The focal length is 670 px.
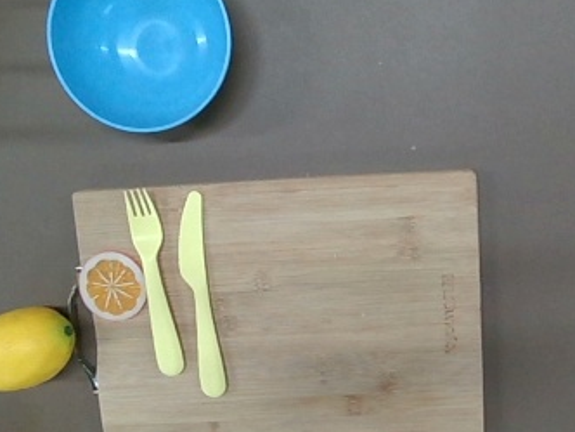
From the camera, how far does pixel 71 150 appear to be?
58.7cm

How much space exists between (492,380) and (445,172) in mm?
185

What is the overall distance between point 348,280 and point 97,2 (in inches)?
11.39

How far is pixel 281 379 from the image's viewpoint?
0.571 meters

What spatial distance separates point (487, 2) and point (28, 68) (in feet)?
1.235

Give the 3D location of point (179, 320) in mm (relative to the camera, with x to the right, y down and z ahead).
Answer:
(-89, 87, 576)

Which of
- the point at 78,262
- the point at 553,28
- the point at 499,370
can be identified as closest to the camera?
the point at 553,28

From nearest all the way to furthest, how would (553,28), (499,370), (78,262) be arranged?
(553,28)
(499,370)
(78,262)

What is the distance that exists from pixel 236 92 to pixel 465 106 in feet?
0.611

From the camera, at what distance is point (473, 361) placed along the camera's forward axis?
0.545 m

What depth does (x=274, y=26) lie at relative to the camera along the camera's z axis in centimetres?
54.9

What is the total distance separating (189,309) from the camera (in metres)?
0.574

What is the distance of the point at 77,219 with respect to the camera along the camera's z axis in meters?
0.580

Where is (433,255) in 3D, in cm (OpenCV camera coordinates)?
(12.0, 3.3, 53.9)

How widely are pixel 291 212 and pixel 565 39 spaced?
260 millimetres

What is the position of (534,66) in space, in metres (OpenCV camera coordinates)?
(0.198, -0.120, 0.521)

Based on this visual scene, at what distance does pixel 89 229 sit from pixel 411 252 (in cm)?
26.6

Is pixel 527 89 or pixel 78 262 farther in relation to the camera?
pixel 78 262

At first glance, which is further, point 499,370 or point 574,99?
point 499,370

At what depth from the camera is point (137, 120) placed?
535 millimetres

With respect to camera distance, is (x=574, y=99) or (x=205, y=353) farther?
(x=205, y=353)

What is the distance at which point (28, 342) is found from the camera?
56.2cm

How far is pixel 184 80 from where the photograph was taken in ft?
1.810
